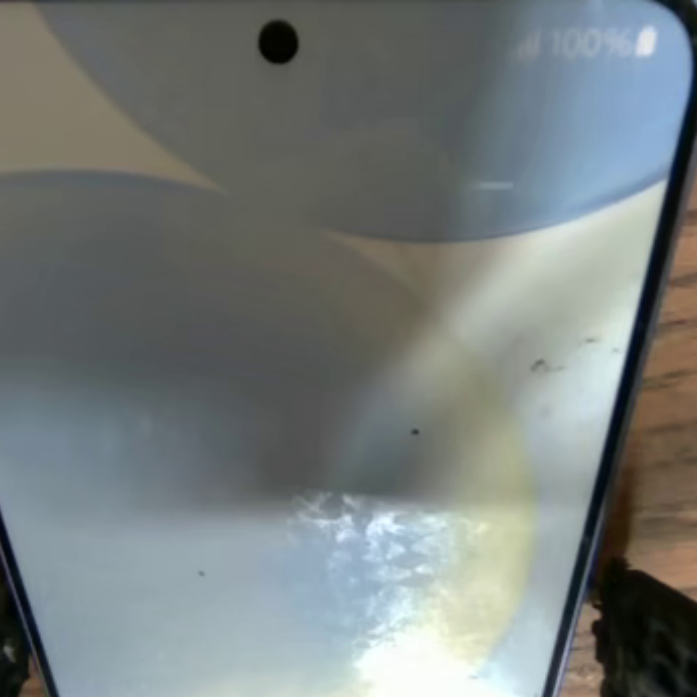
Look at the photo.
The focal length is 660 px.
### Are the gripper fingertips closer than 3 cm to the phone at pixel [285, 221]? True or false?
false

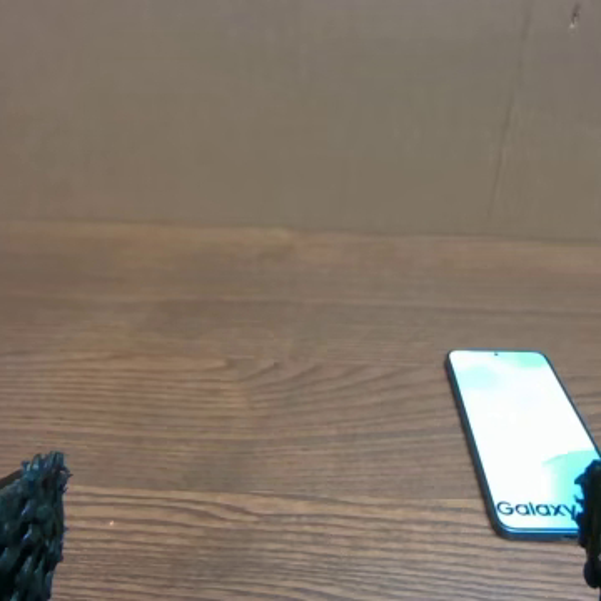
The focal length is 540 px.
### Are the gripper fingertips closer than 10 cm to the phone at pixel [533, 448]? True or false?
false

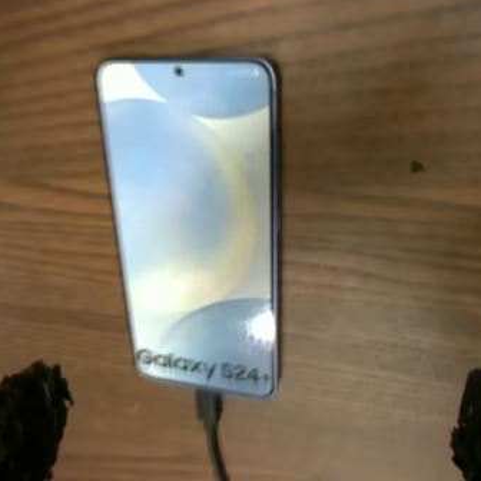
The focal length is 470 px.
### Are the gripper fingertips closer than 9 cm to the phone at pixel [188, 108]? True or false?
false

